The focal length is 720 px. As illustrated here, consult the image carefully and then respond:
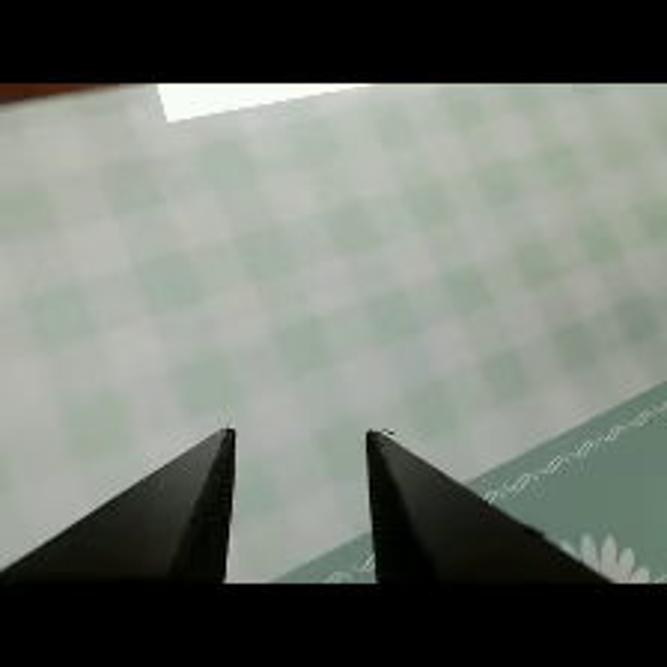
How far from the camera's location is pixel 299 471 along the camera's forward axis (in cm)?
49.3

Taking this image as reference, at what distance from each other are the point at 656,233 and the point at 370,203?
29.2 centimetres

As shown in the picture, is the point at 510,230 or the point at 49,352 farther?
the point at 510,230

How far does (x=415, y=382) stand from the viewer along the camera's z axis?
1.777 ft

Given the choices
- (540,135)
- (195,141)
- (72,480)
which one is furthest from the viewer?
(540,135)

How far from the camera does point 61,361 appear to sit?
0.462 m

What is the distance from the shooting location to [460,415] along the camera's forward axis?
1.791 ft

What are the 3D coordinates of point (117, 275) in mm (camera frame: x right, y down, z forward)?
(-132, -48, 490)

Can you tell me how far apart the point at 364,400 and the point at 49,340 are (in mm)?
222

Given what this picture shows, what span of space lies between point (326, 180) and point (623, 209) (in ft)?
0.967

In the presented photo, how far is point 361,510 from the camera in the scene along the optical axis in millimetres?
499

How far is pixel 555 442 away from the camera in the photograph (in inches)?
22.34

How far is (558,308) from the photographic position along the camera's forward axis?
0.606 m

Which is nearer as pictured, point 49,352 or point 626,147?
point 49,352

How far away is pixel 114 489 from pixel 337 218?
0.263 meters

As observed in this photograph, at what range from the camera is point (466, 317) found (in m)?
0.573

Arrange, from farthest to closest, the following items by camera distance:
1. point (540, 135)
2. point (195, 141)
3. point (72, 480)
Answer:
point (540, 135) > point (195, 141) > point (72, 480)

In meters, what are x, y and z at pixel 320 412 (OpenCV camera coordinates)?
(0.007, 0.048, 0.510)

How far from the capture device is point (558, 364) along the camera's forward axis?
0.590 metres

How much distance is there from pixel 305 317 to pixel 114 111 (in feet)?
0.666

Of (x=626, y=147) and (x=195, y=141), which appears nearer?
(x=195, y=141)

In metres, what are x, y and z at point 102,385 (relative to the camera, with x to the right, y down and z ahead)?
(-0.136, 0.026, 0.466)

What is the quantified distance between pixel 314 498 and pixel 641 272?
0.379m
